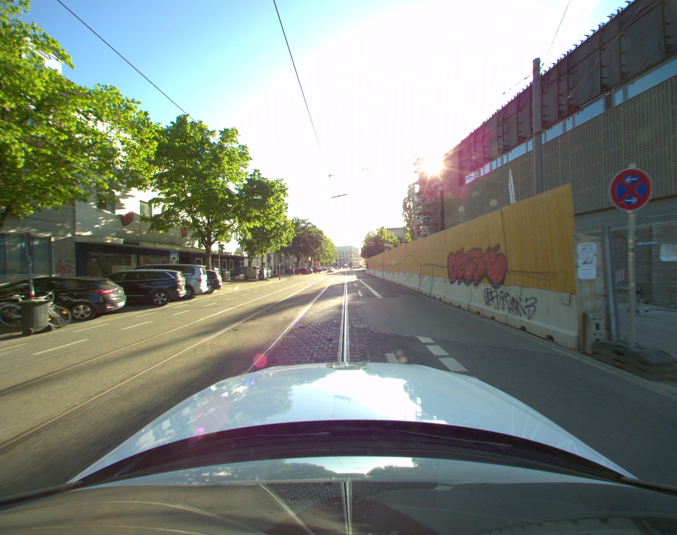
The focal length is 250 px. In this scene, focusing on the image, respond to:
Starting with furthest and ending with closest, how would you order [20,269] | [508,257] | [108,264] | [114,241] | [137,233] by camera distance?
[108,264] > [137,233] > [114,241] > [20,269] > [508,257]

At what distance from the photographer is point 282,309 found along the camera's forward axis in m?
9.38

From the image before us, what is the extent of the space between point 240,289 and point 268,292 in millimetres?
5824

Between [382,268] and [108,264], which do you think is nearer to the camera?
[108,264]

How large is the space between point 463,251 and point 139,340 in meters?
9.73

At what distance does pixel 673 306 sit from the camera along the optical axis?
7231mm

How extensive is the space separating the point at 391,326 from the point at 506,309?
10.2 ft

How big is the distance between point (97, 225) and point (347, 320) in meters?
17.6

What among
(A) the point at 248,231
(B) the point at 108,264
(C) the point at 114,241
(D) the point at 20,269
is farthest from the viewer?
(A) the point at 248,231

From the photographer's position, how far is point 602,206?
64.7ft

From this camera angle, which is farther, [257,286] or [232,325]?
[257,286]

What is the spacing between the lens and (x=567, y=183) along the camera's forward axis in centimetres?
463

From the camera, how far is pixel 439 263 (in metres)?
11.6

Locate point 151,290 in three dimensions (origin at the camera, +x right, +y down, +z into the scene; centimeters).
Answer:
(-877, 112, 1161)

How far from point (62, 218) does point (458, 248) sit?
65.2ft

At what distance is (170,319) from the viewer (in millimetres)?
8260

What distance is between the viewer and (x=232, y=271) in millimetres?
33615

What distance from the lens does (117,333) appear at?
21.9ft

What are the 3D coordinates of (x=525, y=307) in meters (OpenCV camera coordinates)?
(4.32, 0.96, 6.01)

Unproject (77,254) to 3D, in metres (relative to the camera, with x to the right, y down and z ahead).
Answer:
(-14.99, -0.67, 14.27)

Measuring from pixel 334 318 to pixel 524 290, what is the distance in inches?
193

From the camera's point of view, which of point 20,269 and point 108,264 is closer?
point 20,269

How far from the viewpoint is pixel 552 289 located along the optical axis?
5.22m
